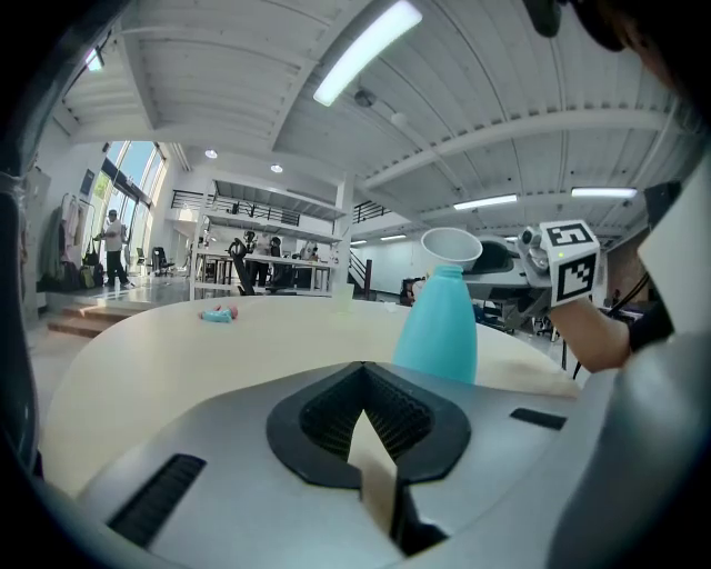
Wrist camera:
| camera depth of point [420, 219] (feet) | 14 |
| point [418, 269] depth (feet) | 17 |
| point [407, 262] observed depth (feet) | 18 |
| depth at point [372, 137] (feet) | 6 |
